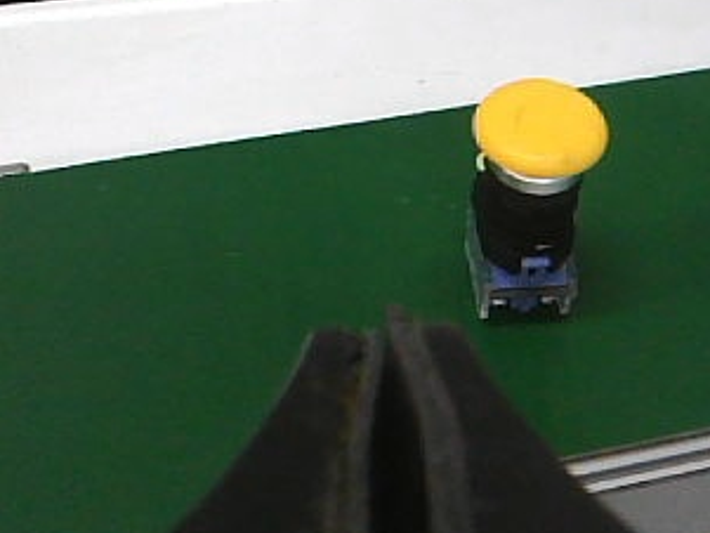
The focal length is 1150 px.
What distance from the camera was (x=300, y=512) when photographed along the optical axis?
0.082m

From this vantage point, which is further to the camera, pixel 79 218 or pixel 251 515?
pixel 79 218

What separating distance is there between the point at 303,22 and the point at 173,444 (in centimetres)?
28.1

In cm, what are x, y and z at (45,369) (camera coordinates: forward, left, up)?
(36.1, 9.4, -3.1)

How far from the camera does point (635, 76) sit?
1.787ft

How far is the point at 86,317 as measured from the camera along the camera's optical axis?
0.373m

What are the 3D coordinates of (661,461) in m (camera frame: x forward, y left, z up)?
(0.349, -0.090, -0.057)

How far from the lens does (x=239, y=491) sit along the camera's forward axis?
0.086m

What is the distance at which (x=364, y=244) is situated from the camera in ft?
1.284

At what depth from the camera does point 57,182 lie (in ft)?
1.338

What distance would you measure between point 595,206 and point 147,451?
17.1 centimetres

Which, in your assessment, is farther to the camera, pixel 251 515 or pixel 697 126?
pixel 697 126

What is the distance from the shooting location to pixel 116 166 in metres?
0.413

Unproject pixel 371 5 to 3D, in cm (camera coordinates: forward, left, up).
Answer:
(57.4, -0.8, 13.1)

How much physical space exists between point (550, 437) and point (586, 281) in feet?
0.189

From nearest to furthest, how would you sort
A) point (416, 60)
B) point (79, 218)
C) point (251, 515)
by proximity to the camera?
point (251, 515), point (79, 218), point (416, 60)

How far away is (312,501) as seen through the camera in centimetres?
8.4

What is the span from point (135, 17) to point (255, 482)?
20.09 inches

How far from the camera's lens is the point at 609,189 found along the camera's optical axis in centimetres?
40.5

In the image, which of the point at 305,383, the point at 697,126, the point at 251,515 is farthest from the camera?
the point at 697,126

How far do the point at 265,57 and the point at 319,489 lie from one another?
0.480m

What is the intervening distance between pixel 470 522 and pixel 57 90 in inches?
19.11

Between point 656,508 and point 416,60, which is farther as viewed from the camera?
point 416,60
